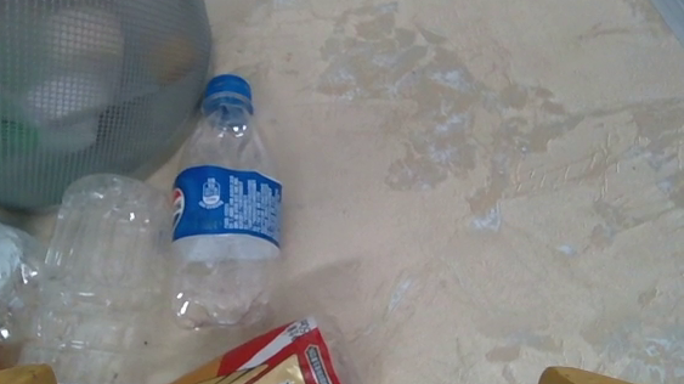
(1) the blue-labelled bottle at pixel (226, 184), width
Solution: 6.0 cm.
